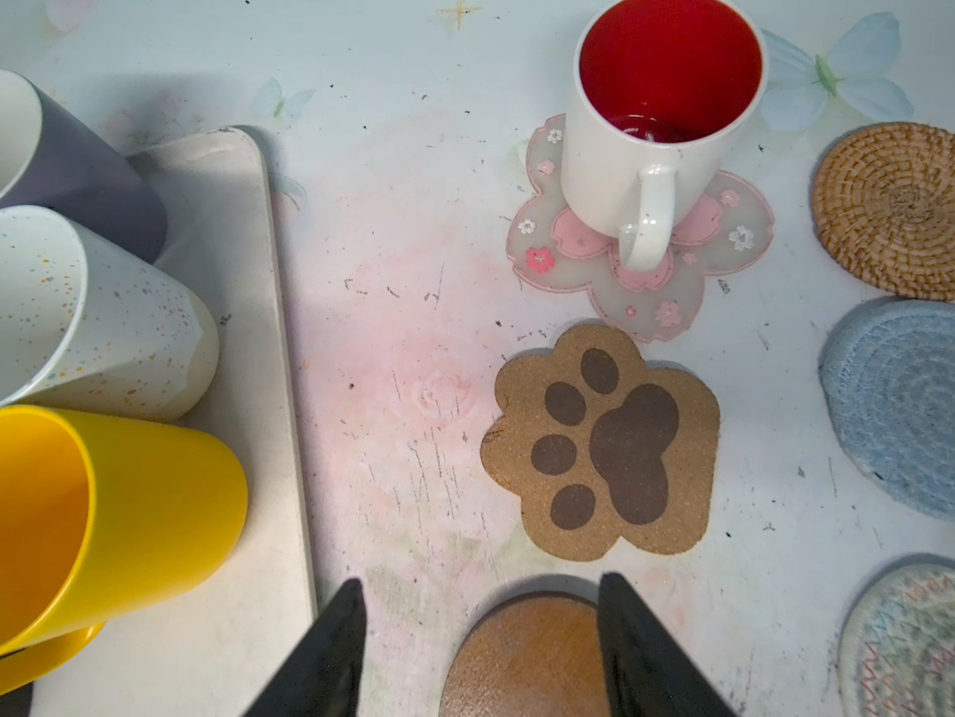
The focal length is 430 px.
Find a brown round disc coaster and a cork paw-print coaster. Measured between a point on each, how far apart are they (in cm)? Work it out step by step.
Brown round disc coaster: at (914, 200), depth ≈ 25.1 cm
Cork paw-print coaster: at (600, 444), depth ≈ 23.5 cm
Offset in the image plane ≈ 23.0 cm
Depth offset = 25.1 - 23.5 = 1.6 cm
Distance = √(offset in the image plane² + depth offset²) = √(23.0² + 1.6²) = 23.1 cm
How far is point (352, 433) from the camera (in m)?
0.25
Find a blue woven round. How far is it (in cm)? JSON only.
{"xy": [944, 402], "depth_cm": 22.1}
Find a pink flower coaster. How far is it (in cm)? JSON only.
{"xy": [566, 259], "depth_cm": 26.7}
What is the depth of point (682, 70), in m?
0.23
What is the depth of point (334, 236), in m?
0.29
